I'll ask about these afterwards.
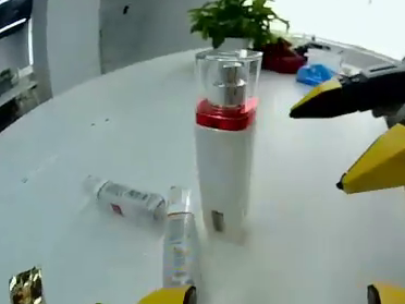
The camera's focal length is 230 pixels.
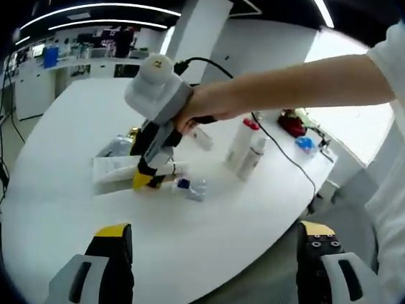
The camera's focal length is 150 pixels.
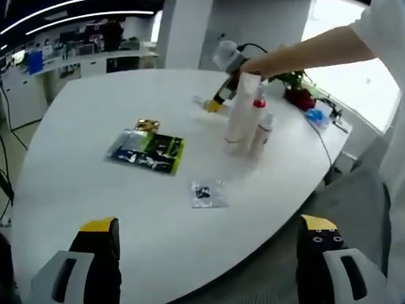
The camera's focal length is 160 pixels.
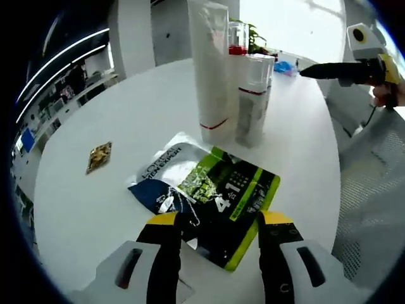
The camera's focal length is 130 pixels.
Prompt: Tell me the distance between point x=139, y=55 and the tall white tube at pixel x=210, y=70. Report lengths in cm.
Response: ~279.2 cm.

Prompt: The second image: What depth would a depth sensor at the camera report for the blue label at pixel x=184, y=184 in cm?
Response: ~28.1 cm.

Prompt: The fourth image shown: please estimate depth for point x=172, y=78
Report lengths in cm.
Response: ~46.8 cm.

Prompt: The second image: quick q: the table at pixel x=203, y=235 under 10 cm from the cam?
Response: No.

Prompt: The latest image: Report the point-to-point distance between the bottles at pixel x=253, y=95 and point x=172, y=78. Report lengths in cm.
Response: ~48.0 cm.

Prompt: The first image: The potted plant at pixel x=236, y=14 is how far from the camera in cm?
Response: ~79.3 cm.

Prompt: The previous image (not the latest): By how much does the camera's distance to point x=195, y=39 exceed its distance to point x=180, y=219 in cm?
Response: ~215.7 cm.

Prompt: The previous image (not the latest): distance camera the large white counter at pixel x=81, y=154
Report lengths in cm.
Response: ~28.0 cm.

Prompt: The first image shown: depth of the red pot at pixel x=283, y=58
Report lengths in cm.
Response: ~81.9 cm.

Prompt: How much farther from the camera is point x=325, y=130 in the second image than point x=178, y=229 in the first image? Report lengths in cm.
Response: 146.4 cm.

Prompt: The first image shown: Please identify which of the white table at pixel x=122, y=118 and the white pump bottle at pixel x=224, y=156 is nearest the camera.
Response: The white pump bottle.

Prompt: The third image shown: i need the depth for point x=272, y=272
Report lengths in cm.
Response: ~17.0 cm.

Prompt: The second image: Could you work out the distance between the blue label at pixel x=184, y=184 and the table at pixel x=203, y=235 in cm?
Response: ~10.5 cm.

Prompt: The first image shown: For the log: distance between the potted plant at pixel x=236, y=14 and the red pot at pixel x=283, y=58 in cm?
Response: ~26.1 cm.

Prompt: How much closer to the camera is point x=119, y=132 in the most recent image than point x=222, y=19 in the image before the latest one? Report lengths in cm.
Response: 223.7 cm.

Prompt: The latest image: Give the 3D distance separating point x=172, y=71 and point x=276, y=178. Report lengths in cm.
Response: ~72.5 cm.

